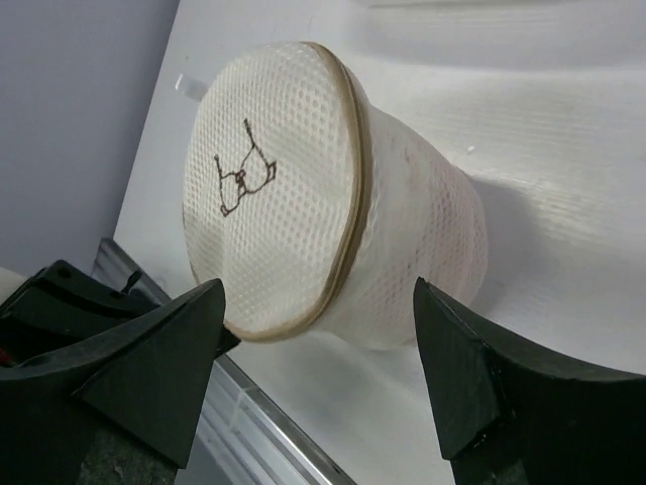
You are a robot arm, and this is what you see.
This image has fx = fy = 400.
How far must the fingertips go to be at the laundry bag at (321, 204) (millimeters)? A rough figure will do. Digits only.
Answer: 39
